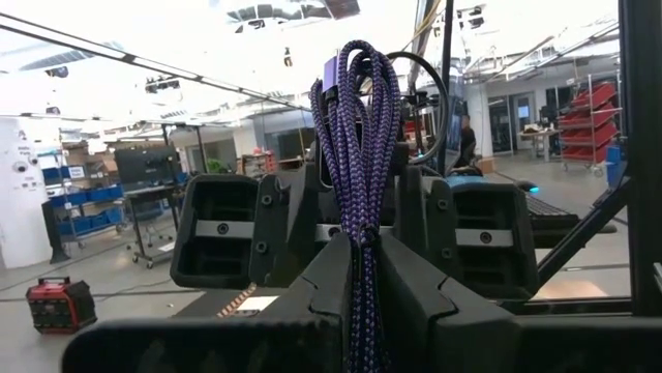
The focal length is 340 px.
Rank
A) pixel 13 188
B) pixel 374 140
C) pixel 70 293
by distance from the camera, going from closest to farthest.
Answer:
pixel 374 140
pixel 70 293
pixel 13 188

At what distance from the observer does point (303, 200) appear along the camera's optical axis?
12.8cm

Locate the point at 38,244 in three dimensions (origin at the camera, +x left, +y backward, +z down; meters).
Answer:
(4.132, -4.635, 0.761)

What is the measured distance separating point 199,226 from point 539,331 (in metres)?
0.18

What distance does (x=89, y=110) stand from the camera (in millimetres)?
4929

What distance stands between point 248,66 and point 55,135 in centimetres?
301.9

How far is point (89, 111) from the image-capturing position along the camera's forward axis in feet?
16.18

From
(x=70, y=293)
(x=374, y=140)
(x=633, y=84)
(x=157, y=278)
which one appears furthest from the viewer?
(x=157, y=278)

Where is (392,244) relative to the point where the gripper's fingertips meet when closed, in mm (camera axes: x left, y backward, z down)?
(-7, 13, -3)

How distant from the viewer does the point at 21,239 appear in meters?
4.49

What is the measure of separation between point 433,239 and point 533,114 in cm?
594.6

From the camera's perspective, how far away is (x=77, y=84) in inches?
190.44

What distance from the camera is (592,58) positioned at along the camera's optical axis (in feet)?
16.29

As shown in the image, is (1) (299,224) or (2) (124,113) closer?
(1) (299,224)

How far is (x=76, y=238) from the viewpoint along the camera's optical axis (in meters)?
4.90

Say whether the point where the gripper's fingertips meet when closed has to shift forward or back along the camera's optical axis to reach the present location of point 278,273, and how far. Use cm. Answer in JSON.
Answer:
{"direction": "forward", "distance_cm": 4.6}

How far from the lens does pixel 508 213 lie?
7.42 inches

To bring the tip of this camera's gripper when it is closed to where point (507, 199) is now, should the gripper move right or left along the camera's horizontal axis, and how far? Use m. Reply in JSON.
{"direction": "right", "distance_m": 0.089}

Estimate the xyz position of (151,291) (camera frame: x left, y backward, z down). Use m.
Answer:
(1.760, -3.206, 0.983)

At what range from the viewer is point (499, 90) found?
5083 millimetres

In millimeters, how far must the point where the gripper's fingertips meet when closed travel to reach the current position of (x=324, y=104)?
62

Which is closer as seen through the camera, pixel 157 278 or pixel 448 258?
pixel 448 258

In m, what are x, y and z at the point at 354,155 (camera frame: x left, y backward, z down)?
(-0.007, -0.119, -0.012)

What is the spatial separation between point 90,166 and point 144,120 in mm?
1060

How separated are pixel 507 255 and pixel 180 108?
19.028 feet

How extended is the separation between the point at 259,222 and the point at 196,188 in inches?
1.83

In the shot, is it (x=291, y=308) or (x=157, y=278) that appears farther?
(x=157, y=278)
